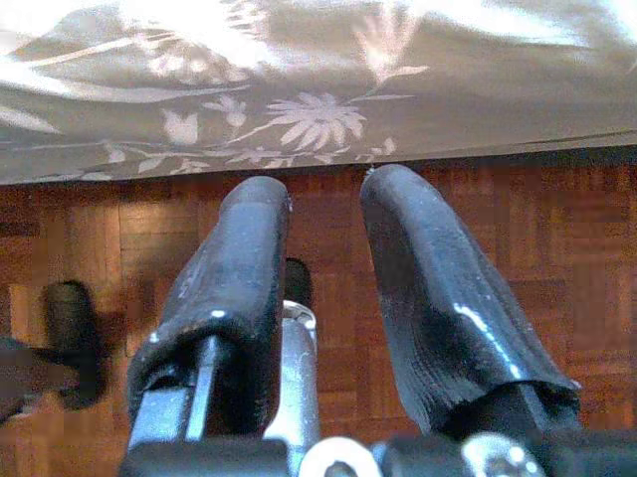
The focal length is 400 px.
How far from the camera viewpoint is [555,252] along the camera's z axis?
2.336ft

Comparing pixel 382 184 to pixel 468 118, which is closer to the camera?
pixel 382 184

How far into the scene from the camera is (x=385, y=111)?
33.5 centimetres

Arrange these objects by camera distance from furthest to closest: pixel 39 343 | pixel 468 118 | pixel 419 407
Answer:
pixel 39 343 > pixel 468 118 > pixel 419 407

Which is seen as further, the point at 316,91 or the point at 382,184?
the point at 316,91

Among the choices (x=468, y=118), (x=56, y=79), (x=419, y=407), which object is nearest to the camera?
(x=419, y=407)

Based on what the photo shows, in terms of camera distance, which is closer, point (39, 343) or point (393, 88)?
point (393, 88)

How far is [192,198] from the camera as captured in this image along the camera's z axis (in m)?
0.646

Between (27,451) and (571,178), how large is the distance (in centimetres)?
103.5

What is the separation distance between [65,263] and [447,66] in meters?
0.639

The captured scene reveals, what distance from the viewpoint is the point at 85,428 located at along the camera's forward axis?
2.179ft

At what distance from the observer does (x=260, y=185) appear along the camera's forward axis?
8.6cm

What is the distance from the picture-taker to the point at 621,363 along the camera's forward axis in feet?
2.408

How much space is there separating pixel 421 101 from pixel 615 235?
60.5cm

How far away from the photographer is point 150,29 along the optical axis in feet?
0.811

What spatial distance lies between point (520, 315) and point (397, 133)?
33.7 cm

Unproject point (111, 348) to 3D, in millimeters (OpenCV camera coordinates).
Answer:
(-344, 189, 659)

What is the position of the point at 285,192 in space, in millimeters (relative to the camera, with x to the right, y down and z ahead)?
(-8, -9, 90)

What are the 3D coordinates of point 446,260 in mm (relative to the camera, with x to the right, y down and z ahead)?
(20, 4, 63)

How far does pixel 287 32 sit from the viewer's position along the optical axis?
0.256 meters

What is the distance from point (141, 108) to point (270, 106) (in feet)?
0.314

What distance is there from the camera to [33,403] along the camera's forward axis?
45.8cm

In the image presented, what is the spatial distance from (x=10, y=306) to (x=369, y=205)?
76.3 cm
